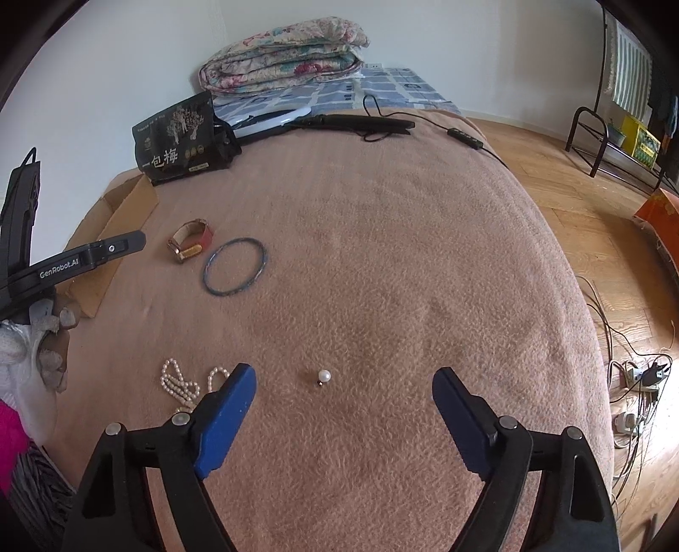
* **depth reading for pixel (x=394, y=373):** 17cm.
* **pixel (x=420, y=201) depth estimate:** 27cm.
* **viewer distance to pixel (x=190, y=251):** 25cm.
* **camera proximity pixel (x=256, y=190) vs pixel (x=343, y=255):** Pixel (x=343, y=255).
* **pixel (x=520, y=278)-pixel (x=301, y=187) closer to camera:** Pixel (x=520, y=278).
